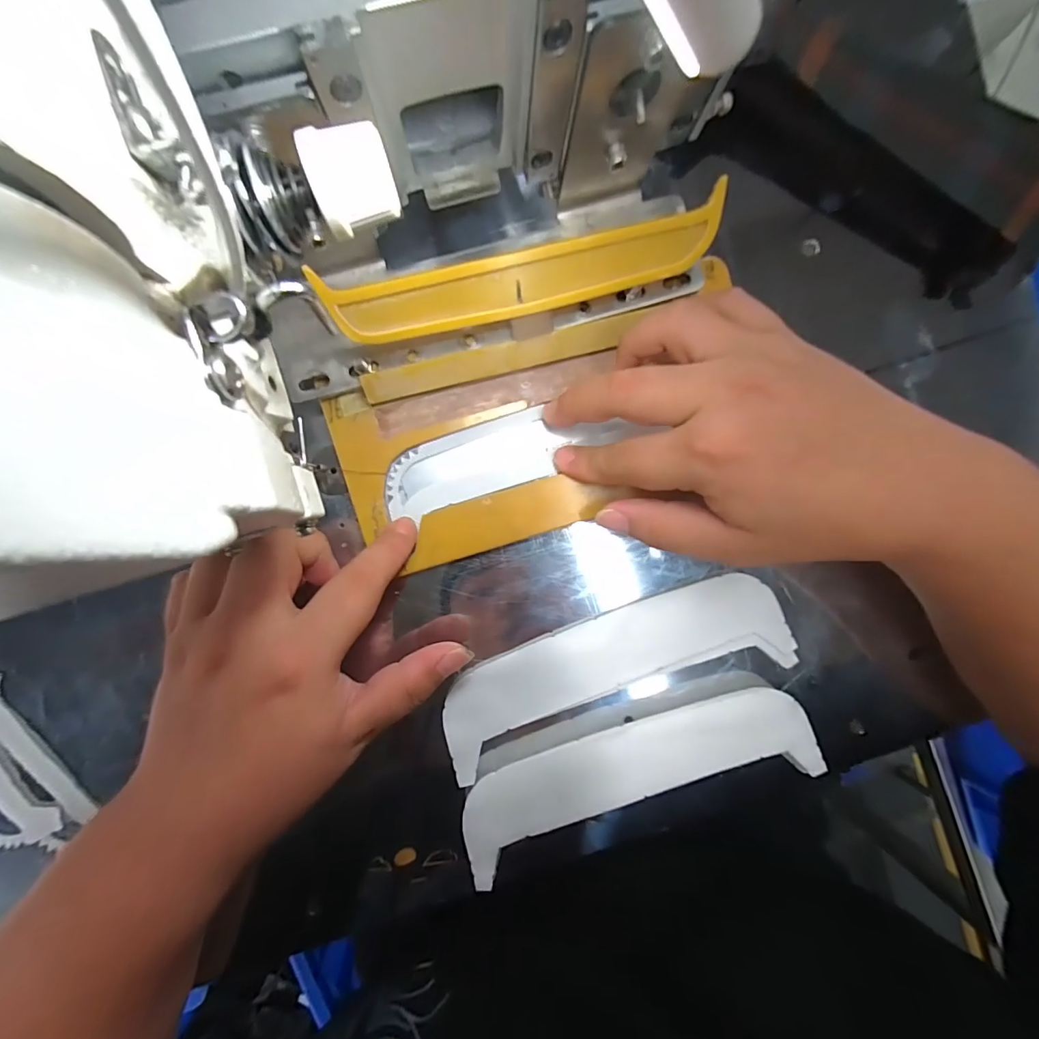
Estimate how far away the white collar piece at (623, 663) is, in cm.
25.2
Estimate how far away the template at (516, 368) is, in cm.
22.6
